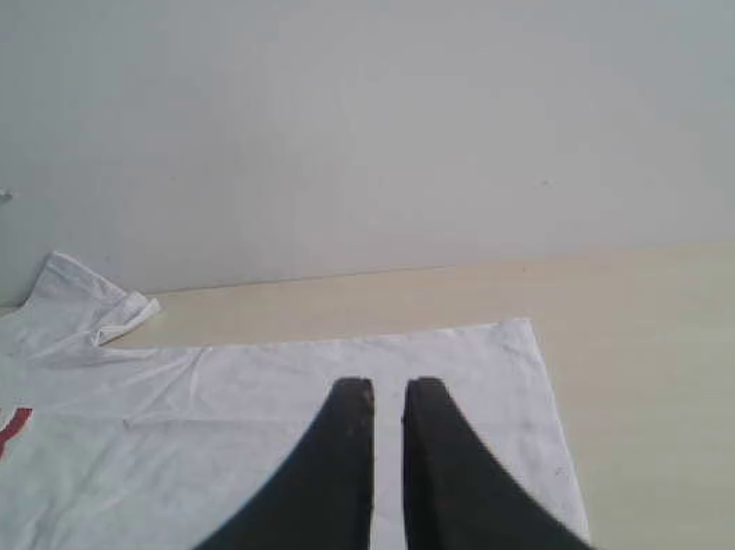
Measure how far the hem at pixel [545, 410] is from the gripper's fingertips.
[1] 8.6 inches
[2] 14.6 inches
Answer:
2
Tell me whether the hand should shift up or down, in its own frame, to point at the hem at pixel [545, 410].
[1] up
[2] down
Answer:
2
